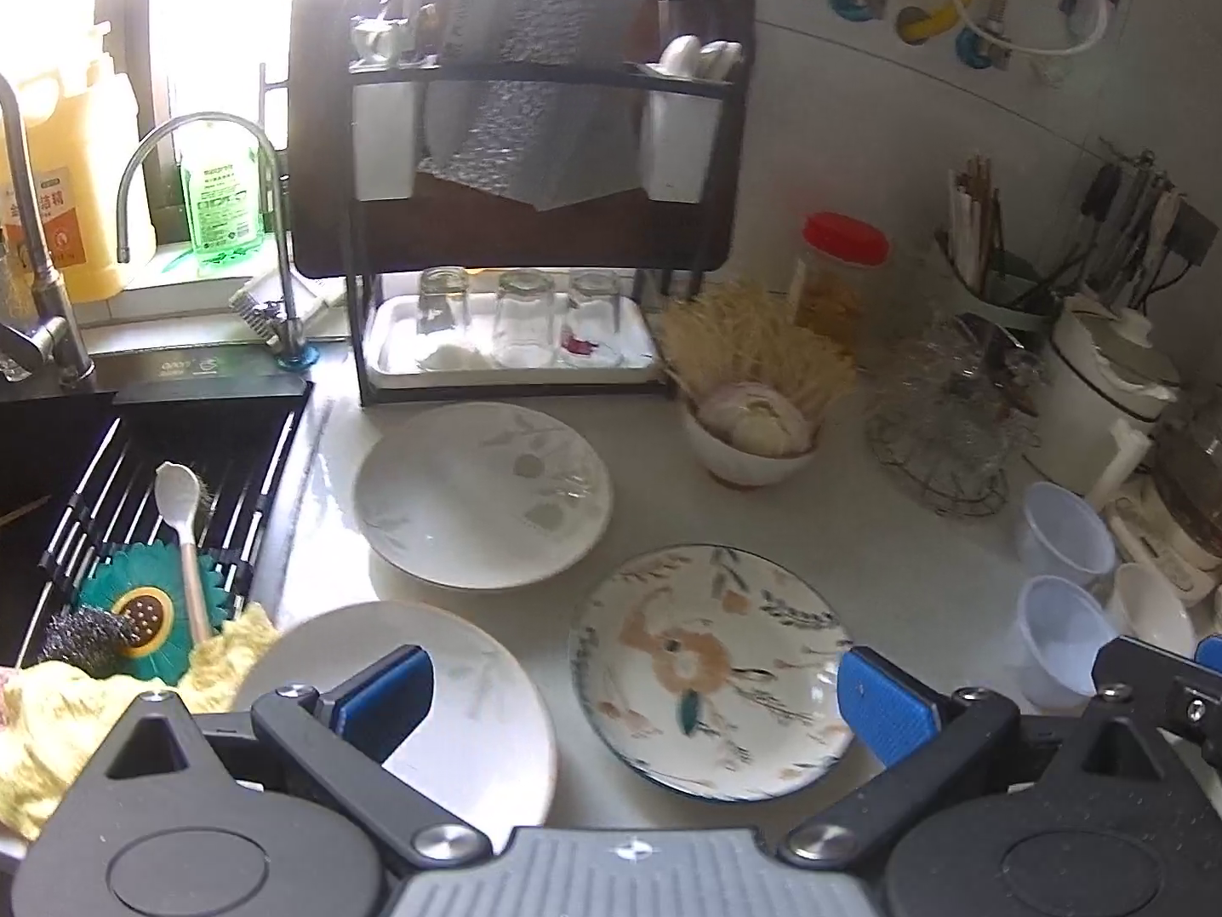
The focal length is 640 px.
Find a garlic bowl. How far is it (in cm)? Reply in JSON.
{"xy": [754, 442], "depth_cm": 46.1}
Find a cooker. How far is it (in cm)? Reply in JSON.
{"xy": [1107, 395], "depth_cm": 53.4}
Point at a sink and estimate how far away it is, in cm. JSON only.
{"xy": [128, 497], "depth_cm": 49.4}
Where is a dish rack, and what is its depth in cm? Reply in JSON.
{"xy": [539, 76], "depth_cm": 36.2}
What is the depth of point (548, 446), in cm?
49.5
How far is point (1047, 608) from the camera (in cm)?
45.8
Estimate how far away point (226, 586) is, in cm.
46.1
